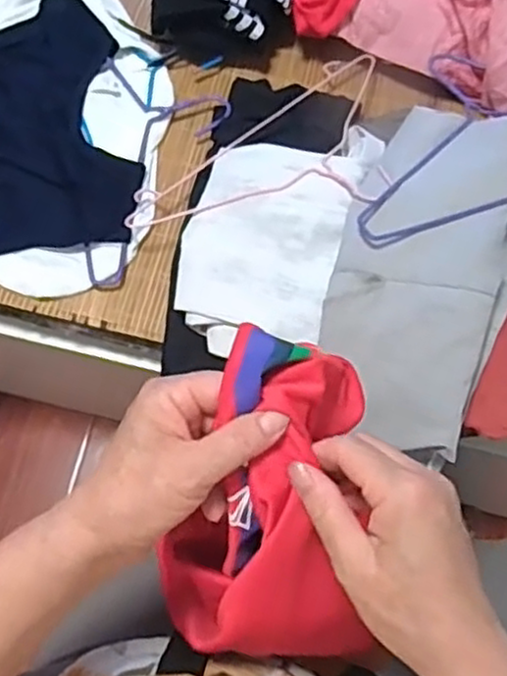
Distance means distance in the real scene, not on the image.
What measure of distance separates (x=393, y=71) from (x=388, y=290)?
1.179 ft

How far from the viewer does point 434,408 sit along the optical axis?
2.049 feet

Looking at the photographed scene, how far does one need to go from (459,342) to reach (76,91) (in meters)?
0.53

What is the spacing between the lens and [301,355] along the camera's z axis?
0.38m

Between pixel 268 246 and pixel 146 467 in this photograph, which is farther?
pixel 268 246

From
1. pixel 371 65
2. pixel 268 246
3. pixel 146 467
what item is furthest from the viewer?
pixel 371 65

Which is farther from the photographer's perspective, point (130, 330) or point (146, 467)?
point (130, 330)

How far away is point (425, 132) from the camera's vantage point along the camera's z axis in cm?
73.5

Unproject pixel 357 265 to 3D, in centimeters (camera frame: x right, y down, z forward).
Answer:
(9.7, -7.1, 66.6)

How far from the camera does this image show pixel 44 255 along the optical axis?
0.75 m

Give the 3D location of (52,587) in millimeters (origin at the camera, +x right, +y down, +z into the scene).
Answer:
(-101, 123, 359)

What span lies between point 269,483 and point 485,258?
383mm

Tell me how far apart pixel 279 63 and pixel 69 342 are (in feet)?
1.43

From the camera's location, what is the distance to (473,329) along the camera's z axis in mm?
648

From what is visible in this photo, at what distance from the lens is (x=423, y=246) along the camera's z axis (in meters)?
0.66

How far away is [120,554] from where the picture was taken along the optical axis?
36.4 cm

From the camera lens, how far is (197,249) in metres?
0.72

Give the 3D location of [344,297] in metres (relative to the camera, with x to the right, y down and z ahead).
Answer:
(0.084, -0.040, 0.662)

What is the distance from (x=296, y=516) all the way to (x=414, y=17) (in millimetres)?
658

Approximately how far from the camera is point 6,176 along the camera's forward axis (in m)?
0.77

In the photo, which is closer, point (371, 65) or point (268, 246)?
point (268, 246)

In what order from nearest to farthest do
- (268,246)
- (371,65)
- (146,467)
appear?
(146,467) → (268,246) → (371,65)

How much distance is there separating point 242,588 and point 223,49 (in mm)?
647
